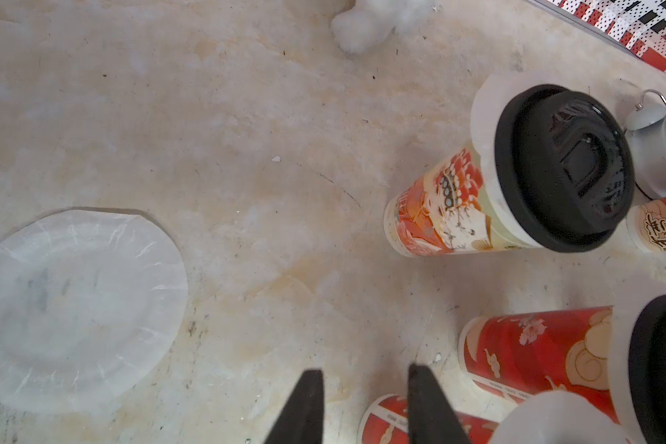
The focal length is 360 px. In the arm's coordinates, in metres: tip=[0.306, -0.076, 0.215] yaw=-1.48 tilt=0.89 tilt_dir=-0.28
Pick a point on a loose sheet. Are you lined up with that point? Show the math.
Loose sheet: at (74, 309)
Spot straight below the gripper: (254, 343)
Error right in the image ≈ -0.117 m
Error up in the image ≈ 0.022 m
Image right, in the arm's axes = (cos(yaw), sin(yaw)) = (cos(-1.48), sin(-1.48)) = (0.091, -0.996)
Image up, in the arm's axes = (-sin(yaw), cos(yaw)) = (0.996, 0.091)
Move = error right × image right + error up × image up = -0.117 × (0.091, -0.996) + 0.022 × (0.996, 0.091) = (0.011, 0.119) m
Target = tip + move = (0.306, -0.076) + (0.011, 0.119) = (0.317, 0.043) m
Distance to move = √(0.011² + 0.119²) = 0.120 m
Lined up (within 0.02 m)? 0.120 ≥ 0.02, so no
